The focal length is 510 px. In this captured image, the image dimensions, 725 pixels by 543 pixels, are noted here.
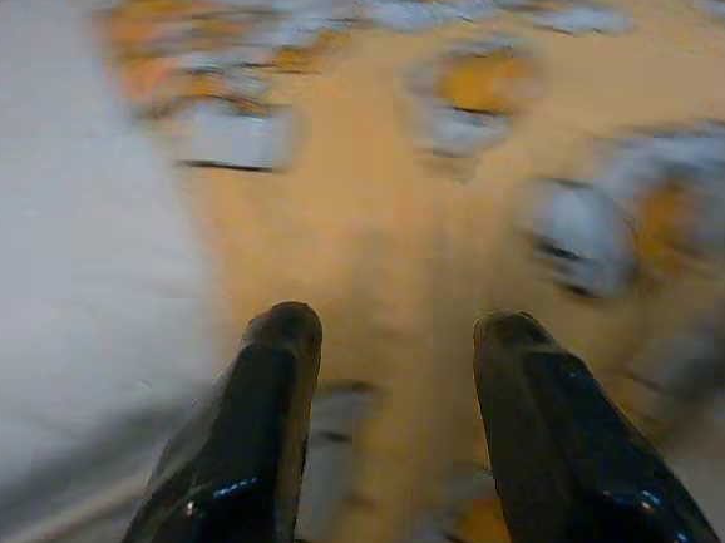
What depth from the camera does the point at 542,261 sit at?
16.01 inches

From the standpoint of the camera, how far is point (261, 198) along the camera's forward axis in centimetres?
36.8

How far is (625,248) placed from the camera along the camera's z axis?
44.1cm

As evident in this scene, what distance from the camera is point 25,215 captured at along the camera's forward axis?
39.8 centimetres

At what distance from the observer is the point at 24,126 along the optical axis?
50.8 cm

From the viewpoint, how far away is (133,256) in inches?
14.20

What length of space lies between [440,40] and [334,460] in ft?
1.538

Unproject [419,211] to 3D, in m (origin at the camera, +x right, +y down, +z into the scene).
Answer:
(0.042, -0.044, 0.380)

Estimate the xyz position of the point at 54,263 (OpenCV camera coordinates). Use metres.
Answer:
(-0.216, -0.005, 0.357)

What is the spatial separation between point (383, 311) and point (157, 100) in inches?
13.12

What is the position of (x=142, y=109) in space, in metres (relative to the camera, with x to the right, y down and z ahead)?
(-0.221, -0.162, 0.513)

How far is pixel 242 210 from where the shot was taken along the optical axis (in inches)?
14.39

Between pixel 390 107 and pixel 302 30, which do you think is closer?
pixel 390 107

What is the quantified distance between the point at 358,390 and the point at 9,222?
0.297m

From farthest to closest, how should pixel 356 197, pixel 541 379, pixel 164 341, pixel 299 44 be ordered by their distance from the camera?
pixel 299 44 → pixel 356 197 → pixel 164 341 → pixel 541 379

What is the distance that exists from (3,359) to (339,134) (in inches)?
11.24

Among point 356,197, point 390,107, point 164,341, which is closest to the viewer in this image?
point 164,341

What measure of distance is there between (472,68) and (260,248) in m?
0.320

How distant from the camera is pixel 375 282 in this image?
352mm

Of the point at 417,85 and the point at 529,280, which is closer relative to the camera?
the point at 529,280

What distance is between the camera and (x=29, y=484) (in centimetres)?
28.9

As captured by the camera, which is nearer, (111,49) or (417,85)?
(417,85)

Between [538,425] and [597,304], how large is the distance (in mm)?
414
